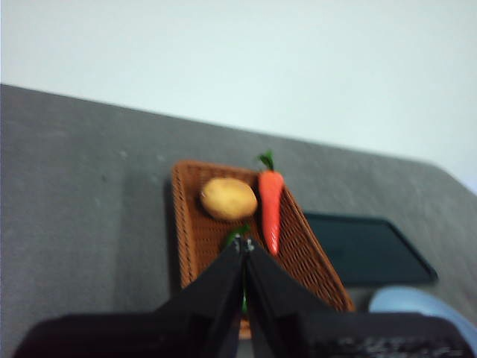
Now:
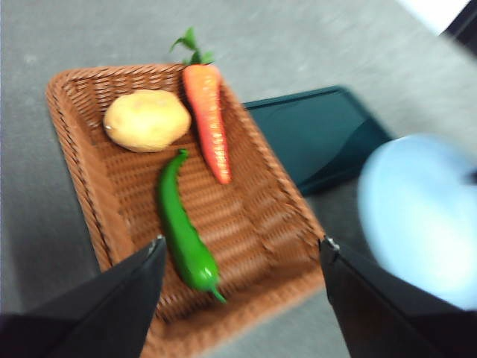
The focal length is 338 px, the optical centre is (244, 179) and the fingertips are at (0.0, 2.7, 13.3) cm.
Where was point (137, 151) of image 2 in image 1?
[215, 217]
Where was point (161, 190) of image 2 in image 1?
[224, 245]
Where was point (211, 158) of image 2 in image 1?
[266, 232]
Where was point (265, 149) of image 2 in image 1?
[310, 232]
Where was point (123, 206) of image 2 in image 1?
[197, 248]
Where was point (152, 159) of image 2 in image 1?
[223, 226]
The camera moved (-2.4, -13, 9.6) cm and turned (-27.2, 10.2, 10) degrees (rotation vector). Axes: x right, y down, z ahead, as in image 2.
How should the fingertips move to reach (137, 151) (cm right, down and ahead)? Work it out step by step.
Same point in image 1: (215, 217)
Lens distortion: small
Corrected for the turn = (215, 217) rotated by (27.2, -10.2, -10) degrees = (141, 61)
Parallax in y = 61 - 151 = -90 px
Pixels from centre = 61 - 179 = -118 px
Depth = (focal length * move down - pixels from centre * move ahead) / parallax = (338 * (-13) - (-118) * 9.6) / (-90) = (-4394 - (-1132.8)) / (-90) = -3261.2 / (-90) = 36.2 cm
Right of the camera = (x - centre x) * depth / focal length = (137 - 244) * 36.2 / 338 = -11.5 cm
Down from the camera = (y - centre y) * depth / focal length = (151 - 179) * 36.2 / 338 = -3.0 cm
From the fingertips = (right, down, depth) - fingertips = (-11.5, -3.0, 36.2) - (0.0, 2.7, 13.3) = (-11.5, -5.7, 22.9) cm
Between the fingers? no
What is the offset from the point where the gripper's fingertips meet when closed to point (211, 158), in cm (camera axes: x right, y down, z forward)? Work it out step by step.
Same point in image 1: (266, 232)
Lens distortion: small
Corrected for the turn = (266, 232) rotated by (27.2, -10.2, -10) degrees = (199, 68)
Parallax in y = 68 - 158 = -90 px
Pixels from centre = 68 - 179 = -111 px
Depth = (focal length * move down - pixels from centre * move ahead) / parallax = (338 * (-13) - (-111) * 9.6) / (-90) = (-4394 - (-1065.6)) / (-90) = -3328.4 / (-90) = 37.0 cm
Right of the camera = (x - centre x) * depth / focal length = (211 - 244) * 37.0 / 338 = -3.6 cm
Down from the camera = (y - centre y) * depth / focal length = (158 - 179) * 37.0 / 338 = -2.3 cm
From the fingertips = (right, down, depth) - fingertips = (-3.6, -2.3, 37.0) - (0.0, 2.7, 13.3) = (-3.6, -5.0, 23.7) cm
Between the fingers? no
